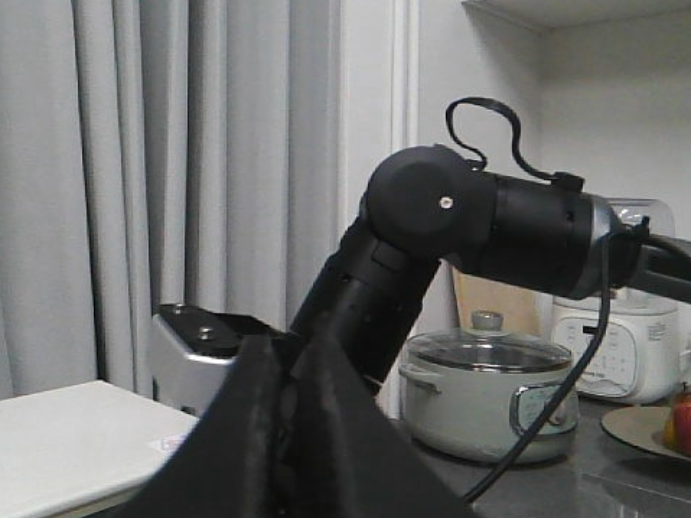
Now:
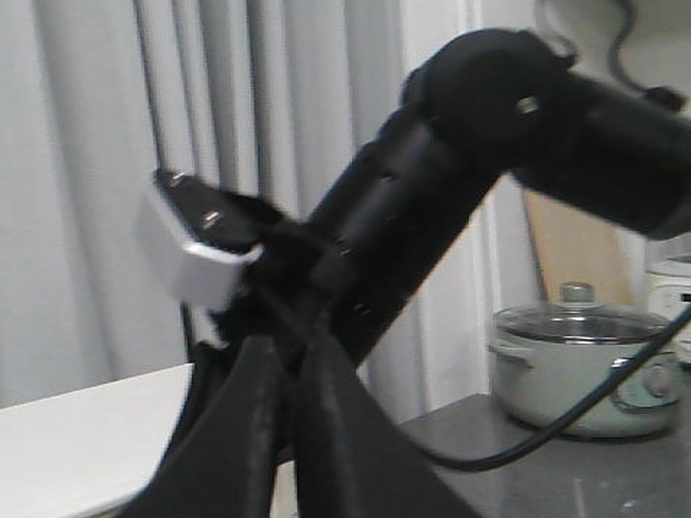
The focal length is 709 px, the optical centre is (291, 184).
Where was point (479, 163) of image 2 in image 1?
moved
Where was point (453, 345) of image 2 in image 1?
hidden
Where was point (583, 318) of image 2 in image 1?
[491, 346]
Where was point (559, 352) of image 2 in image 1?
[466, 379]
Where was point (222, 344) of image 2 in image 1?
moved
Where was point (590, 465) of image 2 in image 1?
[487, 490]
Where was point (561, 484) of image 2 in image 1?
hidden
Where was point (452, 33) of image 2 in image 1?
[387, 60]
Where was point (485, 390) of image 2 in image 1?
[393, 413]
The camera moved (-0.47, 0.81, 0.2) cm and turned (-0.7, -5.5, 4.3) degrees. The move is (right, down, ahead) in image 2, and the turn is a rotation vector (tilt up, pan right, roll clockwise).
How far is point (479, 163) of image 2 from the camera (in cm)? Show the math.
Same point in image 1: it moved, so can't triangulate
Depth by eye ≈ 28.0 cm
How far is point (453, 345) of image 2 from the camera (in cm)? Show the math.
Same point in image 1: hidden, so can't triangulate
Depth by eye ≈ 114.6 cm
